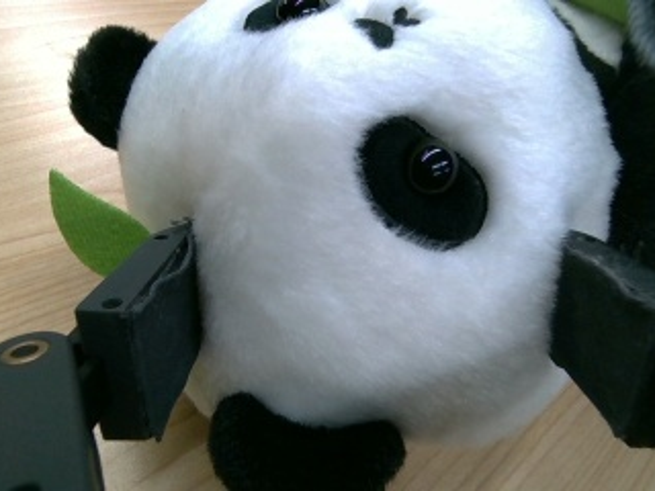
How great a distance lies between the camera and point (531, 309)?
0.258 ft

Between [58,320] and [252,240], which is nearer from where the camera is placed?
[252,240]

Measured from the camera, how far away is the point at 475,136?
87 millimetres

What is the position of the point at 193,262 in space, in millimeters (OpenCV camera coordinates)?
(-26, 3, 85)

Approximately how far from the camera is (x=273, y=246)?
0.089 metres

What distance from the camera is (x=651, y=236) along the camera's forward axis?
4.04 inches

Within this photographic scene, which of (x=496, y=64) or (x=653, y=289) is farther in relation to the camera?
(x=496, y=64)

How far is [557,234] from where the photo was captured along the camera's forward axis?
0.078m

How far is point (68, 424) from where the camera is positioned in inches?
2.00

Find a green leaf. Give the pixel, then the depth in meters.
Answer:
[93,219], 0.114 meters

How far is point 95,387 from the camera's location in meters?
0.065

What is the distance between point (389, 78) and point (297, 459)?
0.072m

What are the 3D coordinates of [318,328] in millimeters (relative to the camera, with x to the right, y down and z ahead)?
(-2, 16, 86)

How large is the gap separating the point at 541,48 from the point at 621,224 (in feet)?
0.145

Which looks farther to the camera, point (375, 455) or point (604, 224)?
point (604, 224)

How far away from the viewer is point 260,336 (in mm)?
81

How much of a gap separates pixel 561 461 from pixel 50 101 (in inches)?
9.84

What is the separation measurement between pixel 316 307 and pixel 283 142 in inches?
1.28
